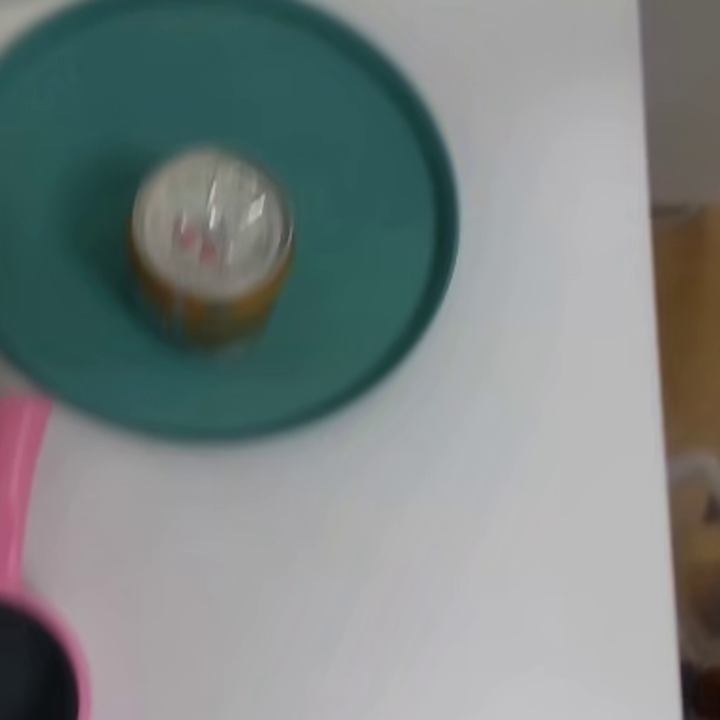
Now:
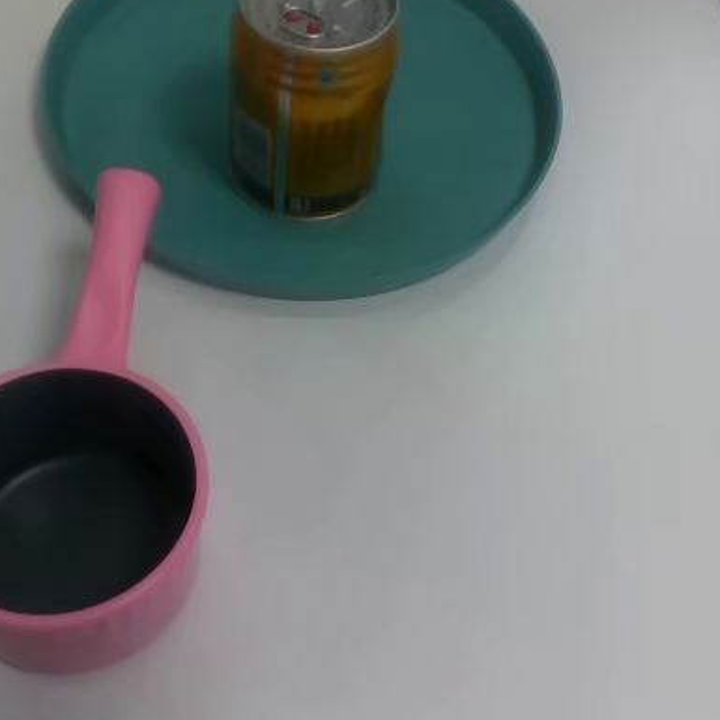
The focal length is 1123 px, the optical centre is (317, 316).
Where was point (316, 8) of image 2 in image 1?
[210, 225]
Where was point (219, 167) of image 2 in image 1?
[120, 287]
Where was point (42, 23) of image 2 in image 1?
out of view
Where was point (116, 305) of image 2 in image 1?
[11, 533]
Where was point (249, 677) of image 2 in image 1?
out of view
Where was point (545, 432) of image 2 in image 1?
[394, 585]
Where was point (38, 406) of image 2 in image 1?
out of view
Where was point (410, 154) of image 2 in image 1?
[305, 274]
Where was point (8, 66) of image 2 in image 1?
out of view
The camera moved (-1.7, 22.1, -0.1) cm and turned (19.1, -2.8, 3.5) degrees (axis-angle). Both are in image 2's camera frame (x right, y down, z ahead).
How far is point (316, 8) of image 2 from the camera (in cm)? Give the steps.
In image 1: (210, 225)
Lens distortion: small
Without the rotation = (210, 225) rotated by (-19.1, 2.8, -3.5) degrees = (270, 611)
Parallax in y = 611 - 8 = 603 px
Pixels from centre = 611 - 316 = 295 px
Depth = (focal length × move down - pixels from centre × move ahead) / parallax = (1123 × 22.1 - 295 × (-0.1)) / 603 = (24818.3 - (-29.5)) / 603 = 24847.8 / 603 = 41.2 cm
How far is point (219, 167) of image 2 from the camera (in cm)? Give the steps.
In image 1: (120, 287)
Lens distortion: small
Without the rotation = (120, 287) rotated by (-19.1, 2.8, -3.5) degrees = (179, 683)
Parallax in y = 683 - 167 = 516 px
Pixels from centre = 683 - 316 = 367 px
Depth = (focal length × move down - pixels from centre × move ahead) / parallax = (1123 × 22.1 - 367 × (-0.1)) / 516 = (24818.3 - (-36.7)) / 516 = 24855 / 516 = 48.2 cm
